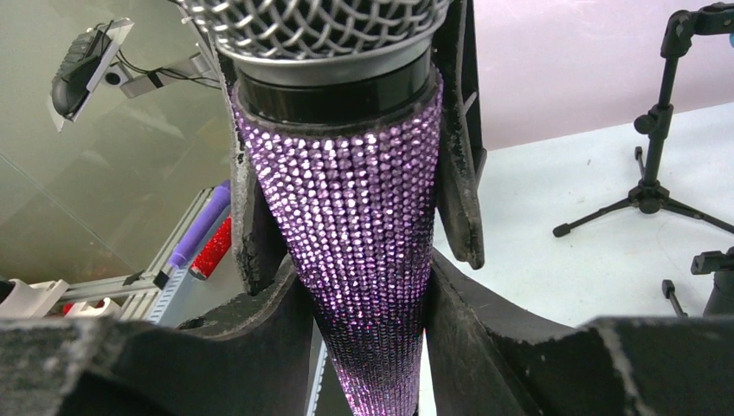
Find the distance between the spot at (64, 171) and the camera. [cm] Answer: 113.6 centimetres.
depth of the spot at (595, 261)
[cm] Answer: 46.6 centimetres.
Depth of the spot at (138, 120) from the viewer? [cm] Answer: 102.5 centimetres.
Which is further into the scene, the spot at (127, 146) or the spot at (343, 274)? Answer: The spot at (127, 146).
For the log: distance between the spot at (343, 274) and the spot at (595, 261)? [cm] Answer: 47.8 centimetres.
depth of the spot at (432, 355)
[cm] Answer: 10.8 centimetres.
